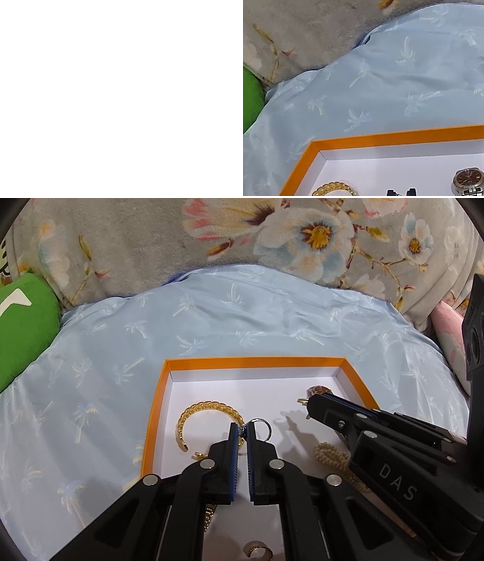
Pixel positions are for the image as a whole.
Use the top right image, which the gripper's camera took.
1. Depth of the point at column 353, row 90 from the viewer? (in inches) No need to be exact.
It's 13 in away.
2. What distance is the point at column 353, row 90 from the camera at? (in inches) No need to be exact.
13 in, roughly.
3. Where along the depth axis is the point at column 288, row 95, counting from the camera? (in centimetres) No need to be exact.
It's about 44 cm away.
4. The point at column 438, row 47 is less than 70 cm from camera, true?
Yes
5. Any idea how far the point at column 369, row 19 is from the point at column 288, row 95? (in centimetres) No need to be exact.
That's roughly 22 cm.
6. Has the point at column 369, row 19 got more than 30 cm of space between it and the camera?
Yes
